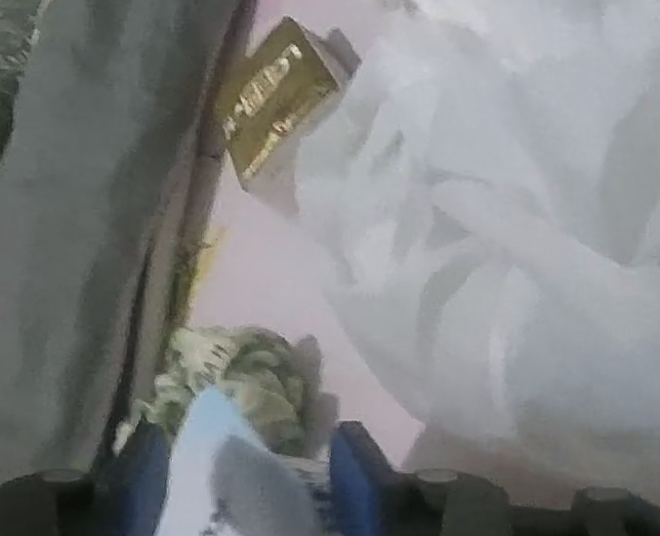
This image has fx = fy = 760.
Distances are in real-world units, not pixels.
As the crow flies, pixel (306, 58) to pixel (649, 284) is 21.5 centimetres.
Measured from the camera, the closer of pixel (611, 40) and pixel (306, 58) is pixel (611, 40).
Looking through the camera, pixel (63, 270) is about 32.6 centimetres away.
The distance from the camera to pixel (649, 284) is 9.1 centimetres.
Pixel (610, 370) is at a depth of 11.0 centimetres.
